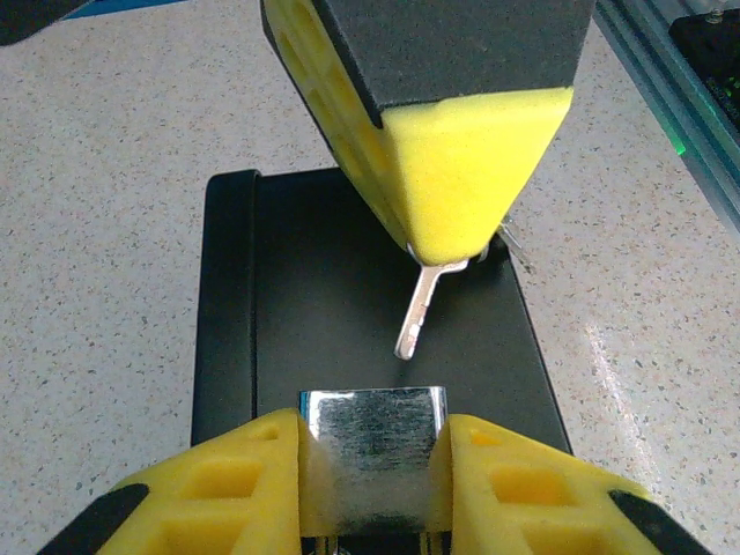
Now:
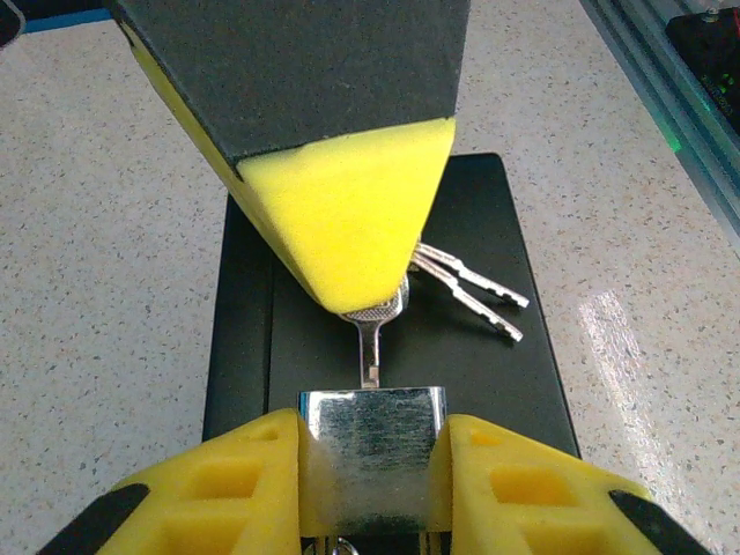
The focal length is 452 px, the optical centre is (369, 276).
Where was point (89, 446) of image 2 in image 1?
[85, 465]
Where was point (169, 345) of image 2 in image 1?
[167, 357]
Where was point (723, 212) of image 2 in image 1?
[730, 218]
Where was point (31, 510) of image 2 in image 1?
[25, 533]
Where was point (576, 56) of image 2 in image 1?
hidden
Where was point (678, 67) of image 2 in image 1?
[682, 69]
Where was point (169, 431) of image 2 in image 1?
[169, 448]
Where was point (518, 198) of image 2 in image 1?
[524, 204]
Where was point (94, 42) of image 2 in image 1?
[82, 38]
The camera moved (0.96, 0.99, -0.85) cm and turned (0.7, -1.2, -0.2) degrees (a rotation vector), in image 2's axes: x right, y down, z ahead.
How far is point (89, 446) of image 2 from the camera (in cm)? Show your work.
Same point in image 1: (85, 465)
Lens distortion: small
Corrected for the turn = (85, 465) rotated by (-0.7, 1.2, 0.2) degrees = (96, 468)
Parallax in y = 468 - 446 = 22 px
Pixels from centre = 468 - 276 = 192 px
Depth = (focal length * move down - pixels from centre * move ahead) / parallax = (452 * 0.99 - 192 * (-0.85)) / 22 = (447.48 - (-163.2)) / 22 = 610.68 / 22 = 27.8 cm
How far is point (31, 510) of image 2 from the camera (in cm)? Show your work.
Same point in image 1: (25, 533)
Lens distortion: small
Corrected for the turn = (25, 533) rotated by (-0.7, 1.2, 0.2) degrees = (37, 535)
Parallax in y = 535 - 510 = 25 px
Pixels from centre = 535 - 276 = 259 px
Depth = (focal length * move down - pixels from centre * move ahead) / parallax = (452 * 0.99 - 259 * (-0.85)) / 25 = (447.48 - (-220.15)) / 25 = 667.63 / 25 = 26.7 cm
